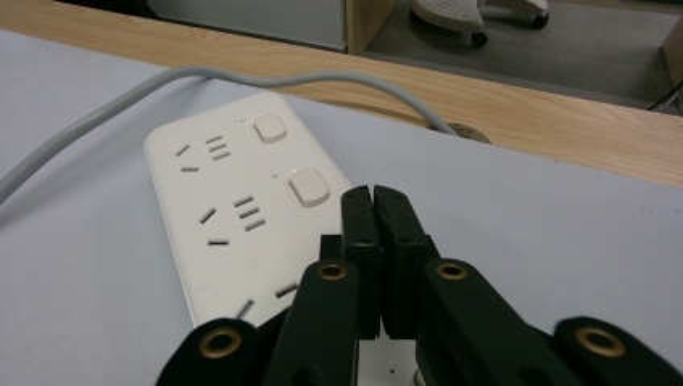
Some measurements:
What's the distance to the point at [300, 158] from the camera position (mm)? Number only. 149
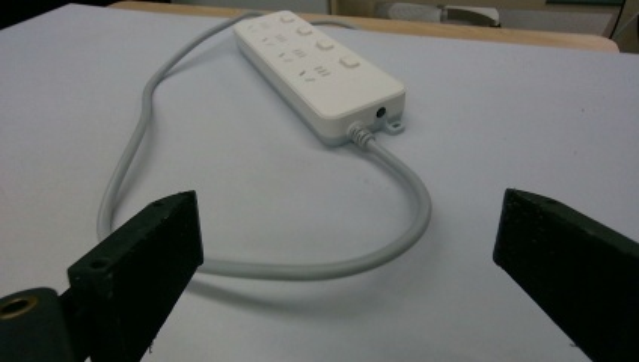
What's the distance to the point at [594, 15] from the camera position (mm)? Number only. 1191
